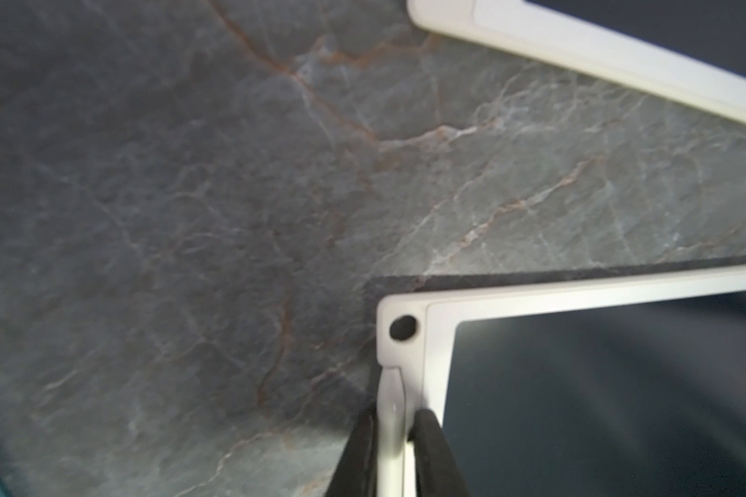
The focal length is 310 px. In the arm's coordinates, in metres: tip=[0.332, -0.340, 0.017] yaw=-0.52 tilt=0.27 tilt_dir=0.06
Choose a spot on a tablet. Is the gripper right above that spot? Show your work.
Tablet: pixel (569, 428)
Spot straight below the gripper: (386, 428)
Gap right in the image: about 0.064 m
Gap up in the image: about -0.011 m
Image right, in the arm's axes = (cos(yaw), sin(yaw)) = (cos(-0.52), sin(-0.52)) = (0.868, -0.497)
Image up, in the arm's axes = (-sin(yaw), cos(yaw)) = (0.497, 0.868)
Move = gap right * image right + gap up * image up = 0.064 * (0.868, -0.497) + (-0.011) * (0.497, 0.868) = (0.050, -0.041) m
Target = tip + move = (0.332, -0.340) + (0.050, -0.041) = (0.382, -0.381) m
Length of the move = sqrt(0.050^2 + (-0.041)^2) = 0.065 m
Lined up (within 0.02 m)? 0.065 >= 0.02, so no
